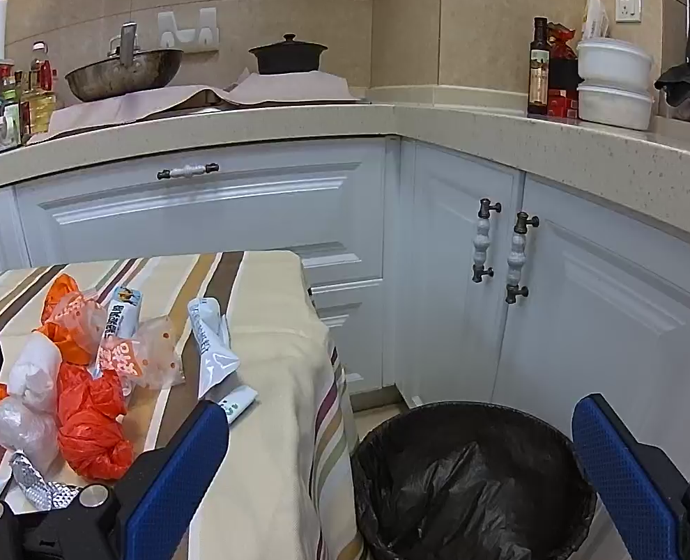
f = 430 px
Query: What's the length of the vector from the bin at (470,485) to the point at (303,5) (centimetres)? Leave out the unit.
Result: 133.9
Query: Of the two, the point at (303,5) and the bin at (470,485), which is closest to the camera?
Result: bin at (470,485)
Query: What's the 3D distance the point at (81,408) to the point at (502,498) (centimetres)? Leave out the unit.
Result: 47.0
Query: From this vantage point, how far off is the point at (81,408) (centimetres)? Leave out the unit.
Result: 21.3
